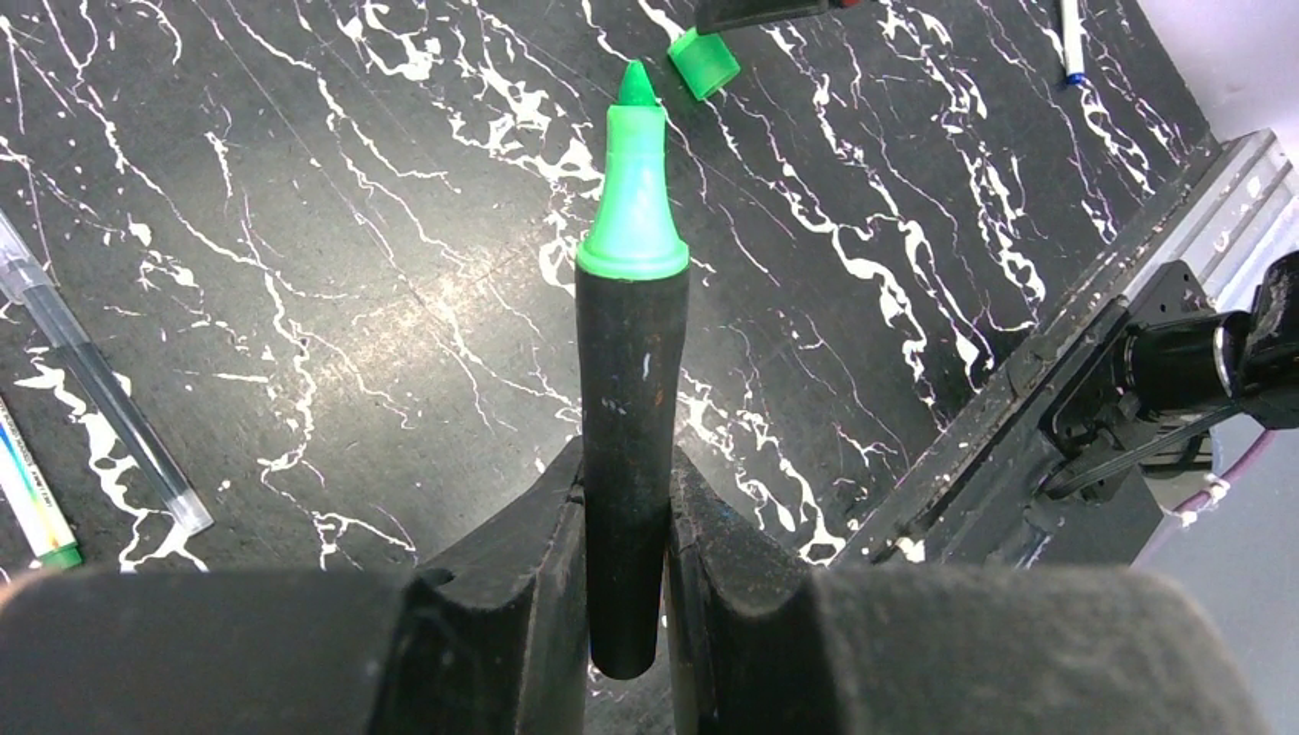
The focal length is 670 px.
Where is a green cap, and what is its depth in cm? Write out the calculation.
Location: (700, 57)
Edge pixels: (681, 75), (724, 45)
Size in the image = sqrt((724 - 681)^2 + (75 - 45)^2) = 52 px
Real size ≈ 2.7 cm
Distance from the camera = focal length * real size / size in the image = 670 * 2.7 / 52 = 34.8 cm
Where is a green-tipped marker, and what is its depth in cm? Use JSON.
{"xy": [633, 253], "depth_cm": 8.7}
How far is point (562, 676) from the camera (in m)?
0.073
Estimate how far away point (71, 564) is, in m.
0.225
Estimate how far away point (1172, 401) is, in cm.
41.3
